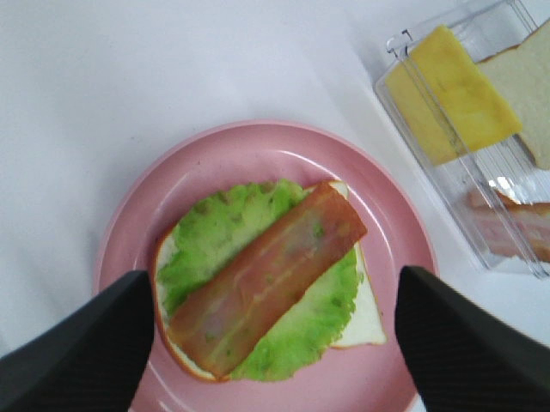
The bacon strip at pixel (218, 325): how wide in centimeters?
Approximately 4.2 centimetres.
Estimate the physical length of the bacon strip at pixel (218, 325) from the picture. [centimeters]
Approximately 12.4 centimetres.
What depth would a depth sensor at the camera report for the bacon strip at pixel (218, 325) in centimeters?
Approximately 22.7 centimetres.
